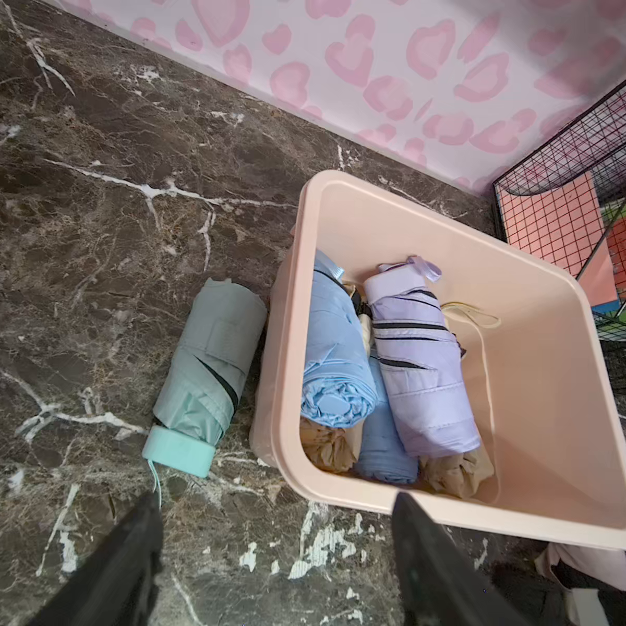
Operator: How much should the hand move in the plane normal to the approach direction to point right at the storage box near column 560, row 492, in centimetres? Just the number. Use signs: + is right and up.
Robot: (24.0, -17.2)
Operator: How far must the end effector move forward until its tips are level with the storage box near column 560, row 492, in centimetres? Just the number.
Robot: 13.7
